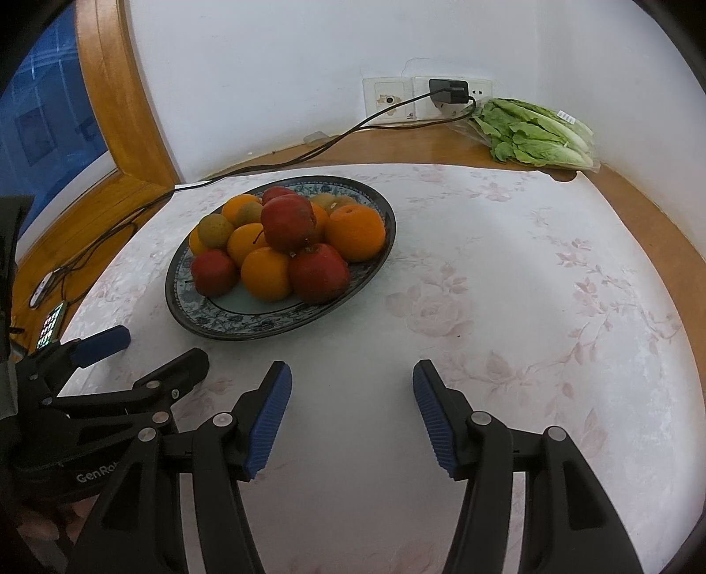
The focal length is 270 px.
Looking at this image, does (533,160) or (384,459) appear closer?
(384,459)

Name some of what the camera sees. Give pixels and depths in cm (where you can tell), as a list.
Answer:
- bench (640,202)
- big orange (355,232): 14.7 cm
- charger (449,91): 30.6 cm

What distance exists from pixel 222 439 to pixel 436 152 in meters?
0.359

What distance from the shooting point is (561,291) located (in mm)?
140

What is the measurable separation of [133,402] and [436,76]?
55.2 cm

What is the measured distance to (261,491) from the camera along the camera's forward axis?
0.313ft

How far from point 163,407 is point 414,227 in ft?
0.642

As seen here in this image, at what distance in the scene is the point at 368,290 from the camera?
0.164 m

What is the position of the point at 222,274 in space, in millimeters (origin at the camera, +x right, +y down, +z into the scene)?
(-83, -14, 155)

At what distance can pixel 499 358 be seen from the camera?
12.4 centimetres

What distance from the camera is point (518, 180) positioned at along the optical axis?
0.234m

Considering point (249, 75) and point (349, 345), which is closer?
point (349, 345)

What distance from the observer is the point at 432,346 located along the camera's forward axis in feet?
0.442

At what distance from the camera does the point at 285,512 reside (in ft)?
0.291

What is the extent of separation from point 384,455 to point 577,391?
105 millimetres

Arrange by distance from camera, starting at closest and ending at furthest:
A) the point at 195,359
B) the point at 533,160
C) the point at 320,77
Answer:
the point at 195,359
the point at 533,160
the point at 320,77

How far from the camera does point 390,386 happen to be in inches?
4.89

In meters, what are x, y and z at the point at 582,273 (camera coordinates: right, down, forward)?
(0.163, -0.017, 0.144)
